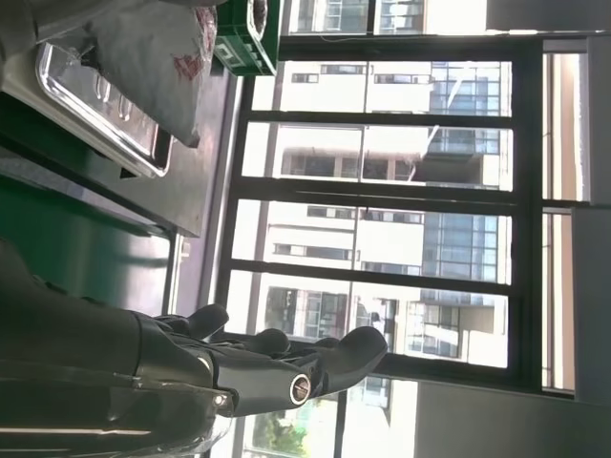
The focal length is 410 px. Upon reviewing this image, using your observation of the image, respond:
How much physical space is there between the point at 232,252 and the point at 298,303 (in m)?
0.611

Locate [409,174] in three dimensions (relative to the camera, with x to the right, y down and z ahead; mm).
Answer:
(690, -370, 2842)

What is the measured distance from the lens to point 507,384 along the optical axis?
243.6 cm

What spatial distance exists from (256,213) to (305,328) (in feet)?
2.923

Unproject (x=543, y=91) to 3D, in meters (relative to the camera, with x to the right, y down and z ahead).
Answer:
(1.534, -0.893, 2.788)

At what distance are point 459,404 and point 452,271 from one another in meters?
0.775

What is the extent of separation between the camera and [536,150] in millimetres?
2717

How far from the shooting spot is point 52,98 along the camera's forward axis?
0.338 meters

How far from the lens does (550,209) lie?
2615mm

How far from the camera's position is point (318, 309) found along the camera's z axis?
9.019 feet

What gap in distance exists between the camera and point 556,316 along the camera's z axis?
2473mm

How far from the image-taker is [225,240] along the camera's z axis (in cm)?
298.3

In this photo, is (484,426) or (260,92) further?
(260,92)

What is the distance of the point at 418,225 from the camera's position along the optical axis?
9.025 feet

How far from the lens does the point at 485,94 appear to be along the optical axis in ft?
9.433

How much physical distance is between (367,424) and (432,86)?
228.4cm

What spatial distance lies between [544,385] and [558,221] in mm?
958

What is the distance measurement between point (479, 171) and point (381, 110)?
2.590ft

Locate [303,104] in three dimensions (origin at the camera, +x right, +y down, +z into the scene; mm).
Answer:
(-25, -941, 3124)
